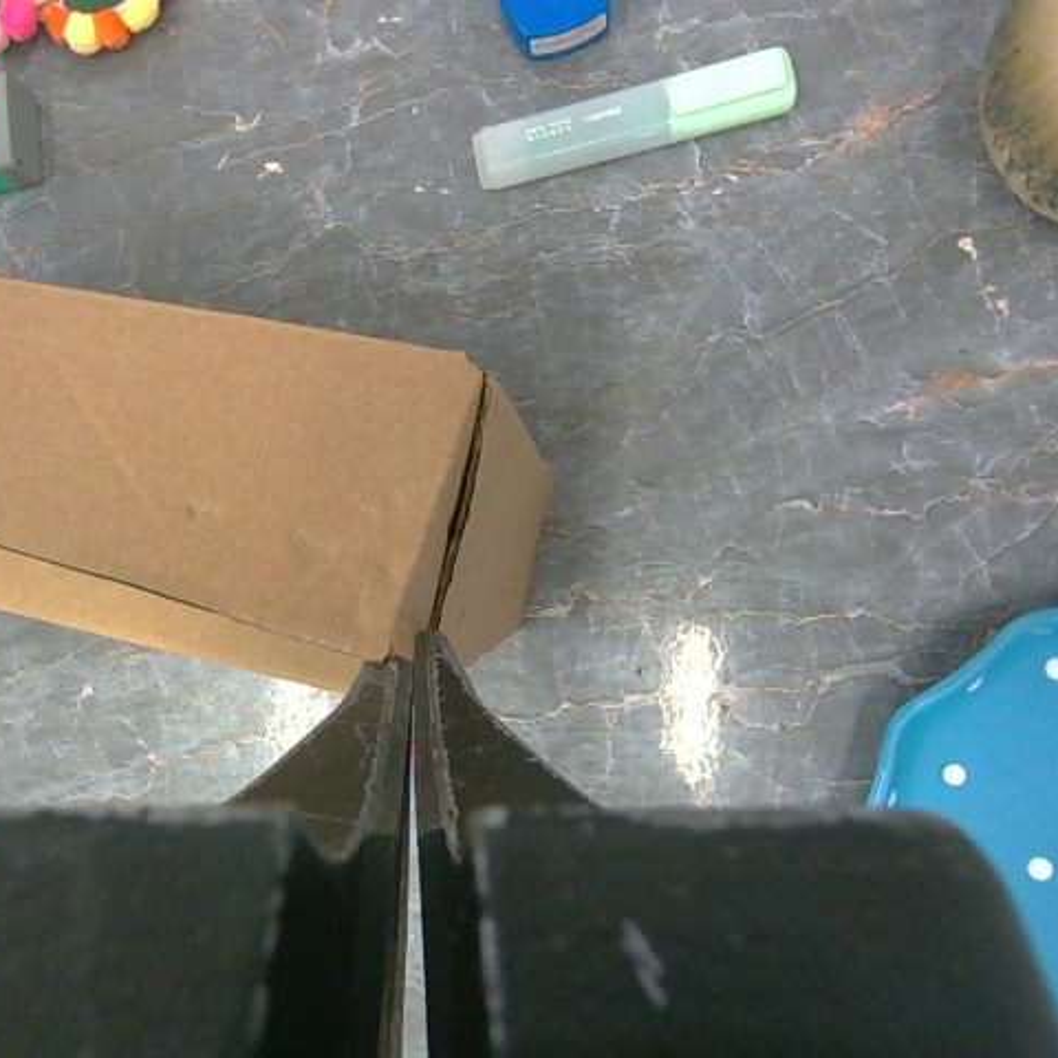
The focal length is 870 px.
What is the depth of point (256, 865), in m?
0.03
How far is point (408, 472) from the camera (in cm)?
14.4
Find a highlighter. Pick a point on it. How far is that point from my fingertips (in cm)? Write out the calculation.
Where the fingertips would meet: at (415, 651), depth ≈ 14.9 cm
Highlighter: at (746, 89), depth ≈ 30.6 cm
Ahead = object depth − fingertip depth = 30.6 − 14.9 = 15.7 cm
Right of the fingertips ≈ 11.6 cm
Down from the fingertips ≈ -17.9 cm
Straight-line distance = √(ahead² + right² + down²) = √(15.7² + 11.6² + (-17.9)²) = 26.5 cm
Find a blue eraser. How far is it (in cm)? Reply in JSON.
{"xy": [549, 31], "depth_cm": 32.0}
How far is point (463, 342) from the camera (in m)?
0.34
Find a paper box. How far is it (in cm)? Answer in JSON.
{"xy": [270, 497], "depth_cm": 14.5}
